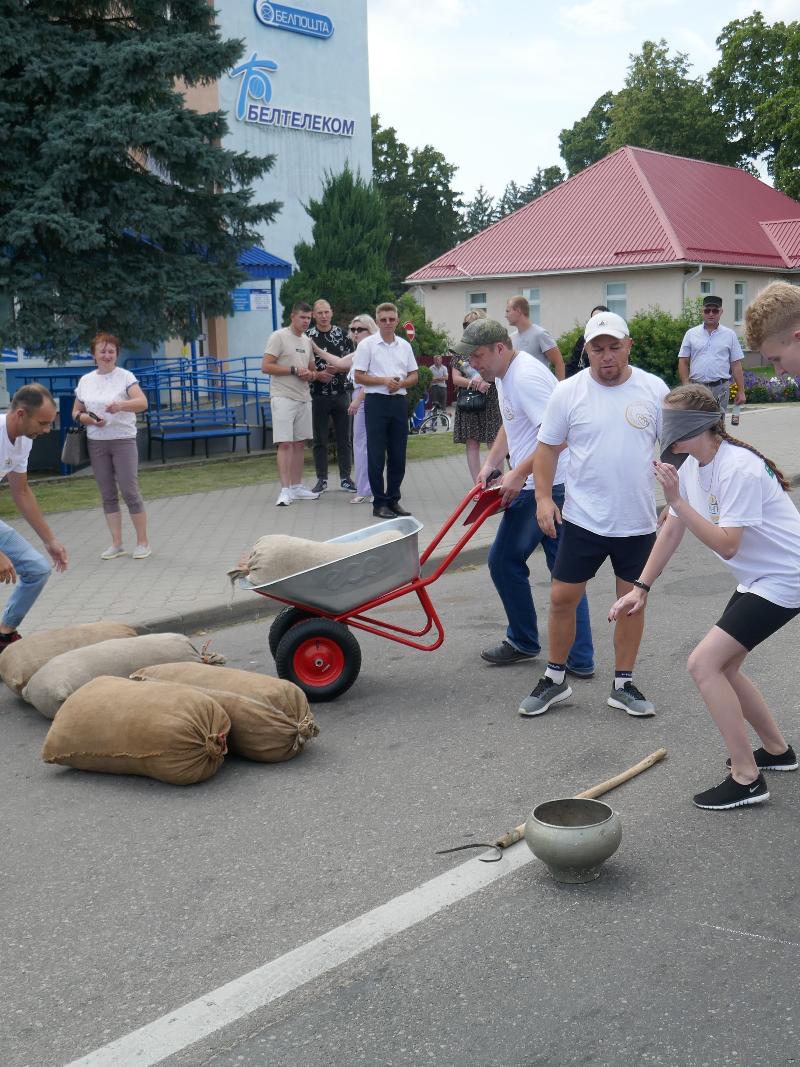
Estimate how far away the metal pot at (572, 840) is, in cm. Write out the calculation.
Opposite edges: (525, 837), (621, 837)
True size ≈ 31.5 cm
Apparent size = 621 - 525 = 96 px
Focal length ≈ 1190 px
Depth = focal length * true size / apparent size = 1190 * 31.5 / 96 = 390.5 cm
